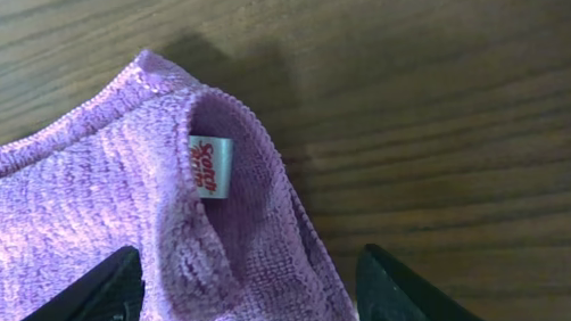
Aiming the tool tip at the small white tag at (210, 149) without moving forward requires 1.0cm to the left and 2.3cm up.
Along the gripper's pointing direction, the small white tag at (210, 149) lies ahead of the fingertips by 2.6cm.
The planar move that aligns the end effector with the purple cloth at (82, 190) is 5.7cm to the left and 0.1cm up.
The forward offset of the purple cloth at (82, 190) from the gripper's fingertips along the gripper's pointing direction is 3.8cm.
